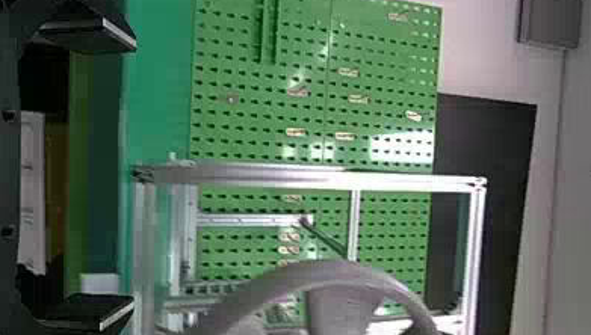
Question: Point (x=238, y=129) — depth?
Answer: Around 118.7 centimeters

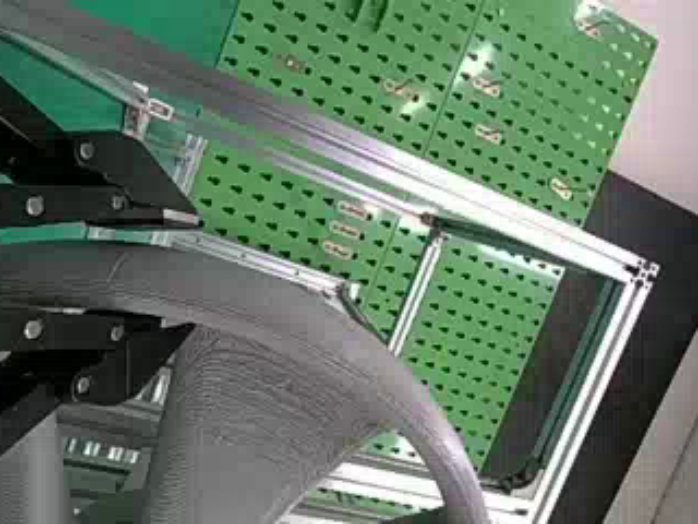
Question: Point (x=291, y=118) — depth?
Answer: Around 25.6 centimeters

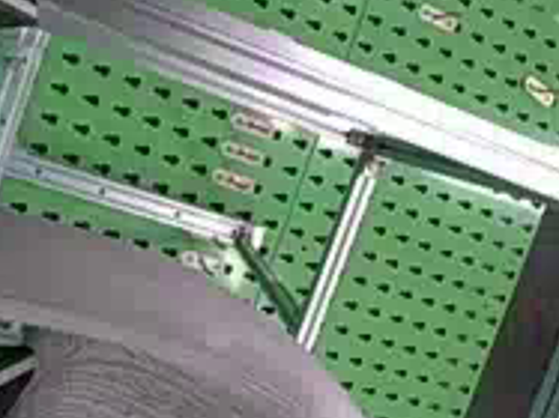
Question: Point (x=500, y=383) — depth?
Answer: Around 136.5 centimeters

